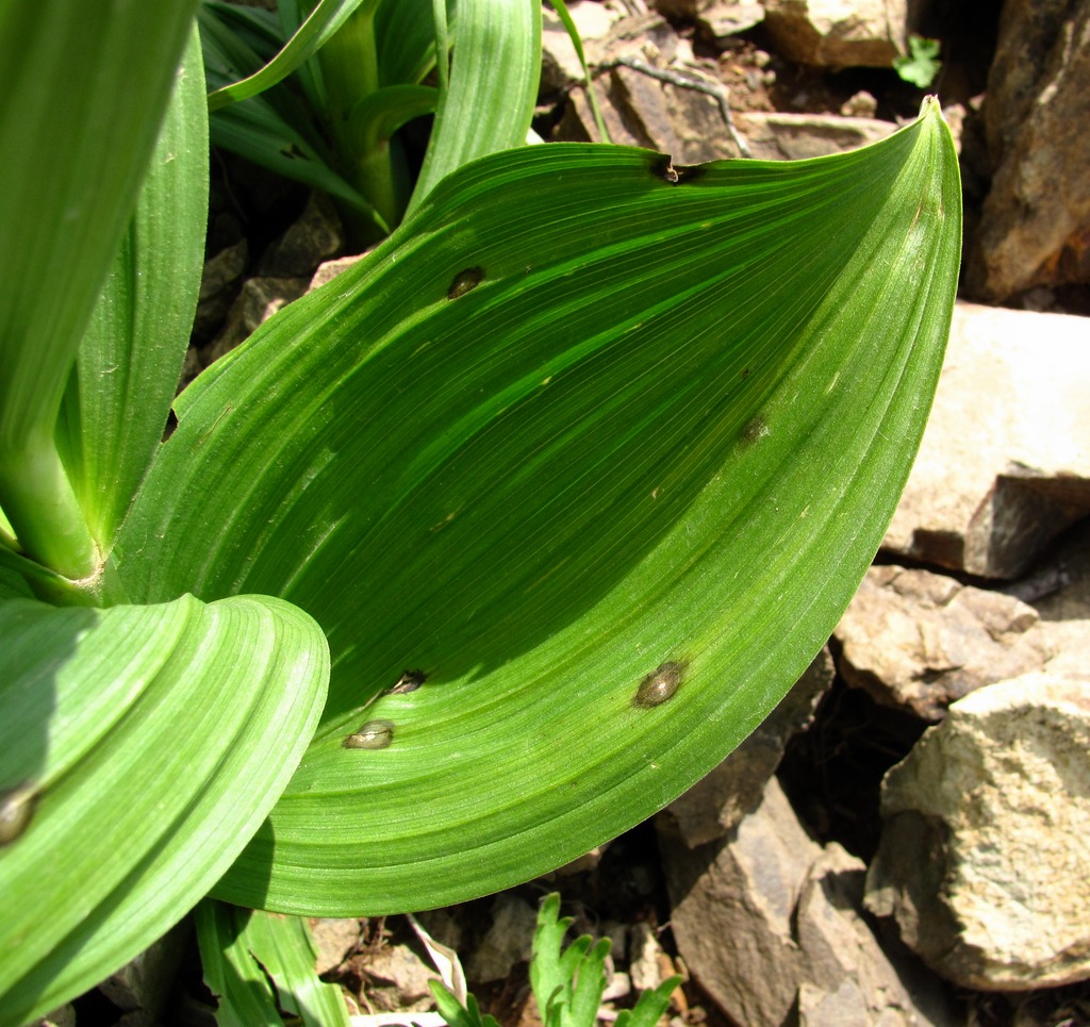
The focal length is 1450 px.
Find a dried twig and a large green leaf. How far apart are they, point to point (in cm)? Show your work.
Dried twig: pixel (693, 85), depth ≈ 42.0 cm
Large green leaf: pixel (562, 493), depth ≈ 27.2 cm
Offset in the image plane ≈ 12.7 cm
Depth offset = 42.0 − 27.2 = 14.8 cm
Total distance = √(offset in the image plane² + depth offset²) = √(12.7² + 14.8²) = 19.5 cm
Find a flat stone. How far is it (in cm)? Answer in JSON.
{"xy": [936, 640], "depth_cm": 37.0}
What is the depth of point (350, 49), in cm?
35.5
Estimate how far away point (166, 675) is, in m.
0.229
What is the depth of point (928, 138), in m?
0.250
